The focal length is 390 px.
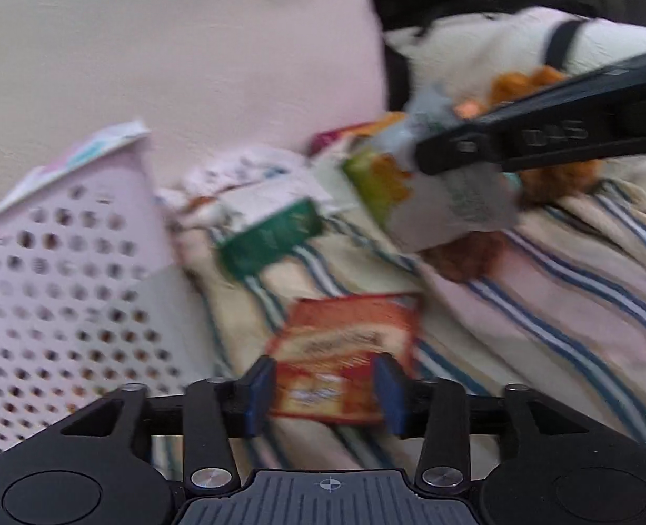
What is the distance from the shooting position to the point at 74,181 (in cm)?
14.7

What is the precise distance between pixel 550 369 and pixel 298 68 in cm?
45.4

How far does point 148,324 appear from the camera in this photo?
0.629 ft

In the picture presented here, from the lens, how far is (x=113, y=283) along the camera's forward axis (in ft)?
0.569

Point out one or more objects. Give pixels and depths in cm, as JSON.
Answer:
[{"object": "striped sheet", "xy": [574, 291], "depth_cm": 20.0}]

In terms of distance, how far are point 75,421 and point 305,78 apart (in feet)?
1.597

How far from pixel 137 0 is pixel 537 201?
50.8cm

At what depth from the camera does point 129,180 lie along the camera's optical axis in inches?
6.52

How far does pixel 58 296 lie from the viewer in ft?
0.513

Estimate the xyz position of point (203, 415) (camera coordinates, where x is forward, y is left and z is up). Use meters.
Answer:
(0.081, 0.027, -0.035)

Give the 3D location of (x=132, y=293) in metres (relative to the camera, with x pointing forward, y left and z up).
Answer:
(0.183, 0.098, -0.016)

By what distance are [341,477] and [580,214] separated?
11.37 inches

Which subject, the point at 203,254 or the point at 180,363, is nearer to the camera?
the point at 180,363

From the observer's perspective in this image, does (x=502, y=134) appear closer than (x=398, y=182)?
Yes

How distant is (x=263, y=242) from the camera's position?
1.132 ft

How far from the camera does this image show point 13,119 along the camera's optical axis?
34.2 centimetres

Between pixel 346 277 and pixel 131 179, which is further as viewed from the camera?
pixel 346 277

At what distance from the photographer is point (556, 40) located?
1.034 feet
